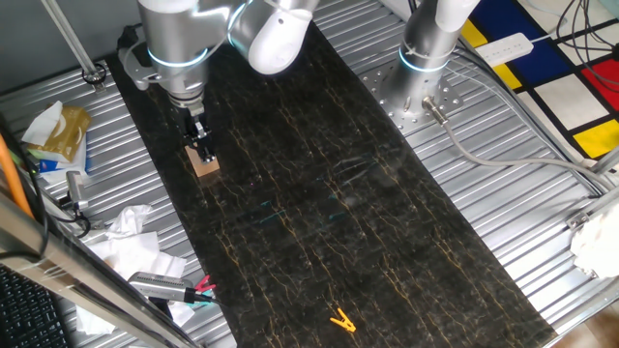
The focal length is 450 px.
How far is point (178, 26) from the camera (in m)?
0.687
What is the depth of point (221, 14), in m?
0.703
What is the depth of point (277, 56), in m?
0.713
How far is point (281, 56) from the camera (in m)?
0.721
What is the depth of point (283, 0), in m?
0.662
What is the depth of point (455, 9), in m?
0.900
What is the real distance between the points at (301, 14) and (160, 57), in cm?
24.9
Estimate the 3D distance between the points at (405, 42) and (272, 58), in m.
0.467
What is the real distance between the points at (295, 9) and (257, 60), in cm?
9.8
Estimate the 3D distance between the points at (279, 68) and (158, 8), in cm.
20.3
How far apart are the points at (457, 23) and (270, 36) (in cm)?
47.9
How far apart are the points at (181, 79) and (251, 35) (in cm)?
17.0
